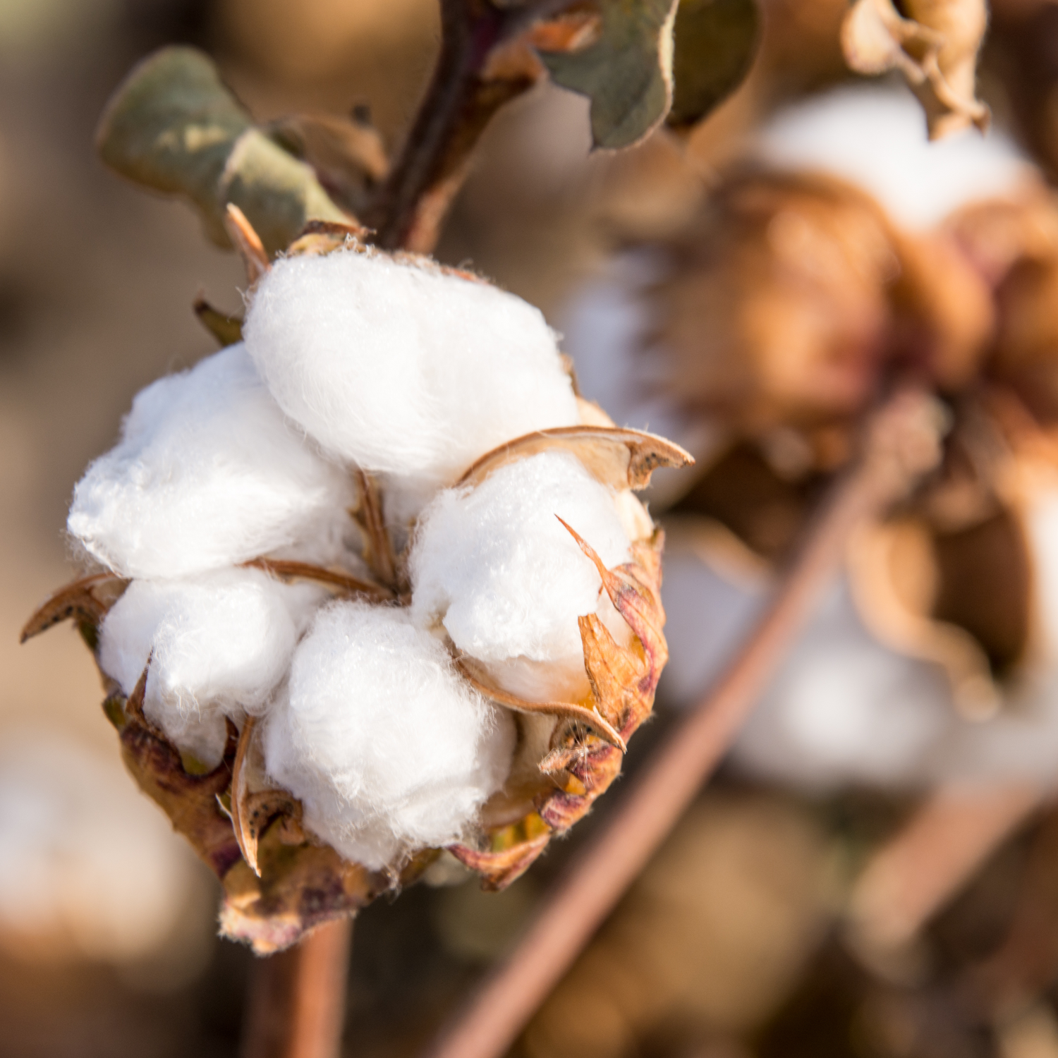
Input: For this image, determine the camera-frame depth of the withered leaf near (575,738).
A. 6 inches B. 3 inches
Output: A
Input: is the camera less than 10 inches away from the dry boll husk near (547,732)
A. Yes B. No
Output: A
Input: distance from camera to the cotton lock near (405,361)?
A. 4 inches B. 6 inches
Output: B
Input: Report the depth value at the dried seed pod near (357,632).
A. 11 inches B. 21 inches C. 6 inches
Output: C
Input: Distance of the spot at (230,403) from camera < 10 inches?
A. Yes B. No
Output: A
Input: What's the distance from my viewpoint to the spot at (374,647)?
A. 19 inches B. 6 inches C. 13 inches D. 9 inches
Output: B
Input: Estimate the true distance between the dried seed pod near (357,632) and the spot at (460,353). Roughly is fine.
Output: 1 inch
